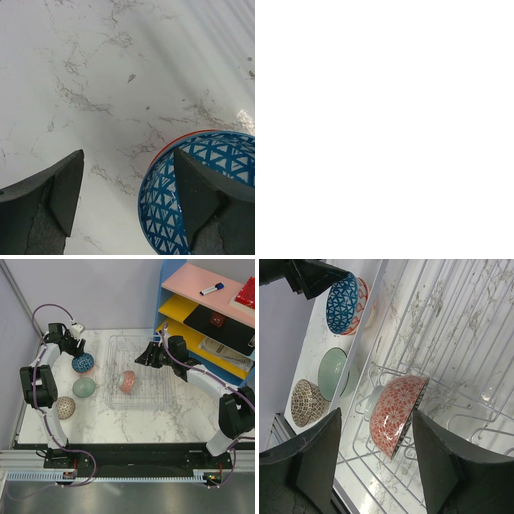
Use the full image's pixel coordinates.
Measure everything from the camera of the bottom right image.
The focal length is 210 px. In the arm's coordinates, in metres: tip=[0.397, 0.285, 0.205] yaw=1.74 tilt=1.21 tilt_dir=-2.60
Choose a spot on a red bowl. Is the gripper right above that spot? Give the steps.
Red bowl: pixel (398, 414)
Spot straight below the gripper: (473, 419)
Gap right in the picture ~ -0.034 m
Gap up in the picture ~ 0.004 m
Picture right, in the arm's axes = (cos(yaw), sin(yaw)) = (cos(1.74), sin(1.74)) = (-0.168, 0.986)
Picture up, in the arm's axes = (-sin(yaw), cos(yaw)) = (-0.986, -0.168)
Move = gap right * picture right + gap up * picture up = -0.034 * (-0.168, 0.986) + 0.004 * (-0.986, -0.168) = (0.002, -0.034) m
Goal = tip + move = (0.397, 0.285) + (0.002, -0.034) = (0.399, 0.251) m
Distance to move = sqrt(0.002**2 + (-0.034)**2) = 0.034 m
Lined up (within 0.02 m)? 0.034 >= 0.02, so no
